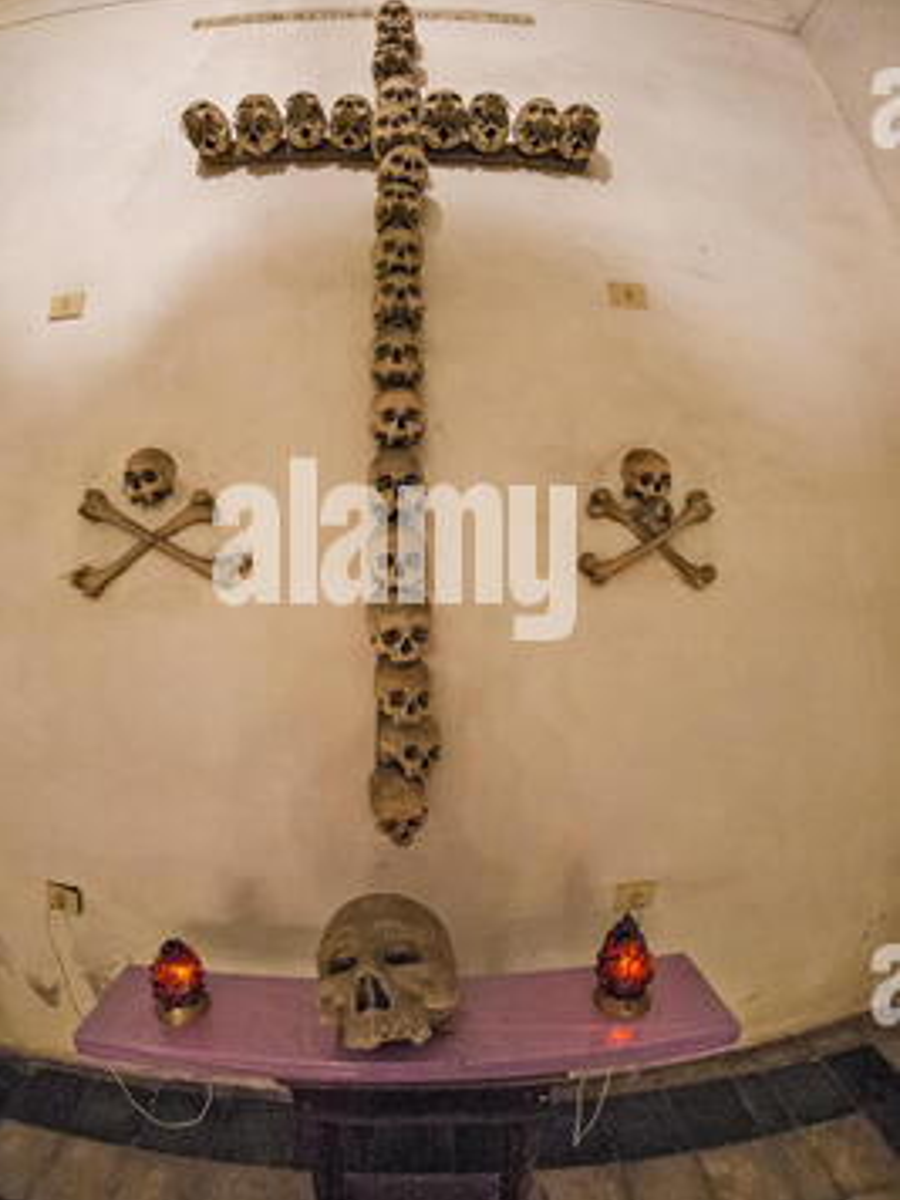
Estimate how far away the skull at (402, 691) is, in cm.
226.4
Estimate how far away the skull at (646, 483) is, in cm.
243.9
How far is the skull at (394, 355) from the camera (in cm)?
238.1
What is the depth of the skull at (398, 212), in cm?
249.4
